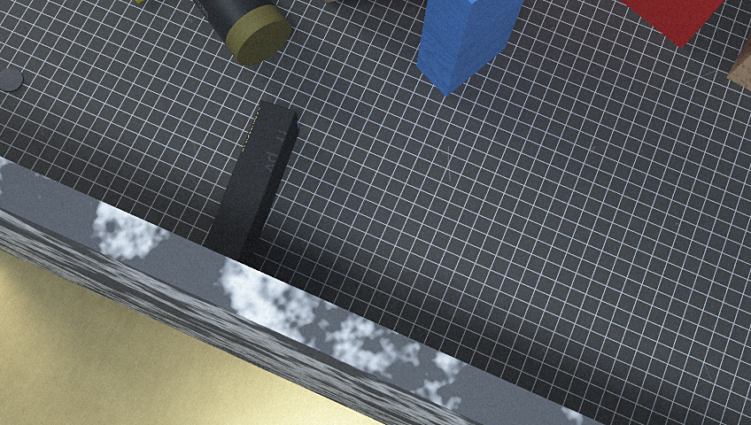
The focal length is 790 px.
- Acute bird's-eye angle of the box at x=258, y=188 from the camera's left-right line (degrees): 72°
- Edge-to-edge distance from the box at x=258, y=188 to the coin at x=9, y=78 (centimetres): 18 cm
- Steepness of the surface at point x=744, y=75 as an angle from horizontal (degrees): 90°
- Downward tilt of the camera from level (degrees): 75°
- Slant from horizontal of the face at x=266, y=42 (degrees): 90°
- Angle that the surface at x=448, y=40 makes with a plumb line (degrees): 0°
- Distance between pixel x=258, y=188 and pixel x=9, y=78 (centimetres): 22 cm
